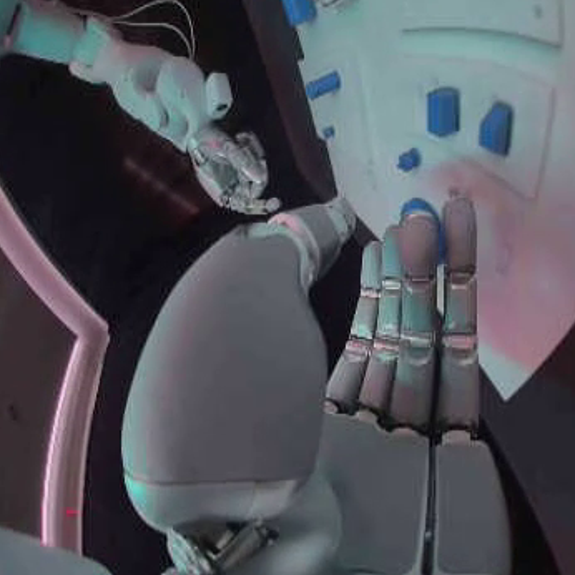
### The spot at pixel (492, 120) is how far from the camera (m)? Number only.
0.068

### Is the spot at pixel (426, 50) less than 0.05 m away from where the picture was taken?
No.

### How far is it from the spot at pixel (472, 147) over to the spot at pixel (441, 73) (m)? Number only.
0.042

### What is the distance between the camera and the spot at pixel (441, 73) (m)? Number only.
0.093

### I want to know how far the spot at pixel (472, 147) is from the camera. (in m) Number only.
0.096

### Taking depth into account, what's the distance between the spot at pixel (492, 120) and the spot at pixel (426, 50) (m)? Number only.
0.064

